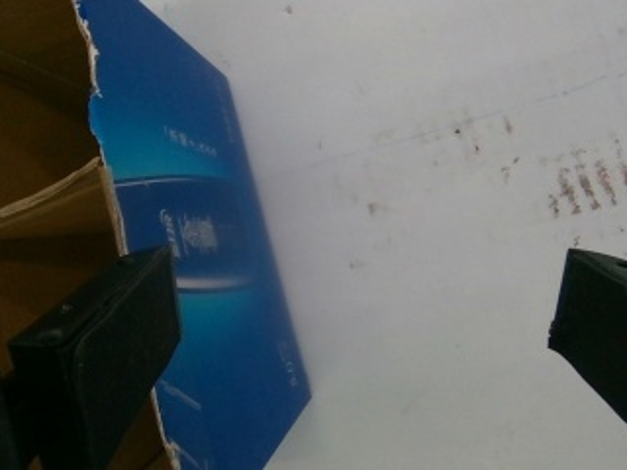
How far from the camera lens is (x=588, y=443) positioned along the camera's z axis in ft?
0.883

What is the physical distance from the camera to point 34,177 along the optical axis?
9.67 inches

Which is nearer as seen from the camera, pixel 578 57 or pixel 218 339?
pixel 218 339

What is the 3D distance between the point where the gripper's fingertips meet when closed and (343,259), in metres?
0.189

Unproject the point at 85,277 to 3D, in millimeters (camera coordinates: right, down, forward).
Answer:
(-138, 26, 259)

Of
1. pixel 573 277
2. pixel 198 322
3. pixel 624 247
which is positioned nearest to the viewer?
pixel 573 277

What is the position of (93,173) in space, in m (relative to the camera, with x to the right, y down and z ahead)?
(-0.082, -0.023, 0.160)

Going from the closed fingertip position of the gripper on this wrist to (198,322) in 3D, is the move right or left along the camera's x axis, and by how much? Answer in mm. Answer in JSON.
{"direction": "left", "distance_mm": 63}

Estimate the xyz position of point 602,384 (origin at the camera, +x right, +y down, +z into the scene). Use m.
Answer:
(0.056, 0.029, 0.081)

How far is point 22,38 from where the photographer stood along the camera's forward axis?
223mm

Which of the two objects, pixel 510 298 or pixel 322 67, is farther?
pixel 322 67

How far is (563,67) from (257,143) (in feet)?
0.688

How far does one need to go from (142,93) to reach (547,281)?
0.852ft

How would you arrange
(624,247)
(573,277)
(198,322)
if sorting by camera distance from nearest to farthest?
(573,277) → (198,322) → (624,247)

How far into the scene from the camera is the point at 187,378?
17.2 cm

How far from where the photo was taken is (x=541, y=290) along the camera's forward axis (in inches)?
10.73

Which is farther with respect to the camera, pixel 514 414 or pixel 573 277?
pixel 514 414

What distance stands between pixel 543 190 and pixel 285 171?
175mm

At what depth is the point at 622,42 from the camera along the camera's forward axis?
0.258 meters

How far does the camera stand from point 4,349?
0.662 feet

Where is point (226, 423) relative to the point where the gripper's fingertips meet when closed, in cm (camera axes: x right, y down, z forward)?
(-5.1, 7.7, 7.8)

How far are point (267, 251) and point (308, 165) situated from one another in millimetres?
68

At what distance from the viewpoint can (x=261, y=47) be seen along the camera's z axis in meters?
0.312

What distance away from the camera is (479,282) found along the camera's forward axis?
28.1cm

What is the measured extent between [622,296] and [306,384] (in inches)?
10.10

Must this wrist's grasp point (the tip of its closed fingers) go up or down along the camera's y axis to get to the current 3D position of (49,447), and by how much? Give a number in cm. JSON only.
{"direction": "down", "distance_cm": 2.4}

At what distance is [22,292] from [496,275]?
276 mm
